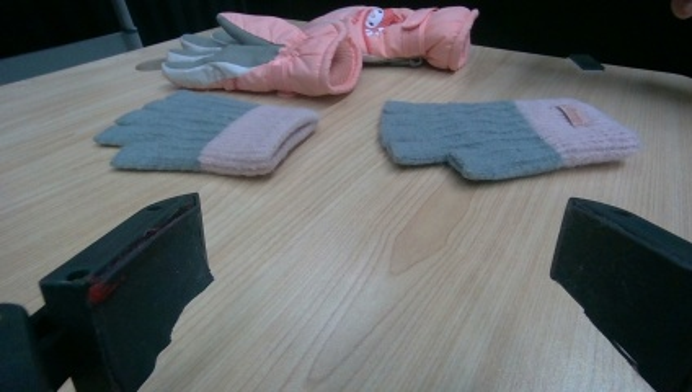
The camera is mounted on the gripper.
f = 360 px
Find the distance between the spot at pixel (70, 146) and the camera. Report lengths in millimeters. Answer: From the lens, the spot at pixel (70, 146) is about 268 millimeters away.
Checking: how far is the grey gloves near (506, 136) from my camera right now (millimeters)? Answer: Relative to the camera, the grey gloves near (506, 136) sits at a depth of 237 millimeters.
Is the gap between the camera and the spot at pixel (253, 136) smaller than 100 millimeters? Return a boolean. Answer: False
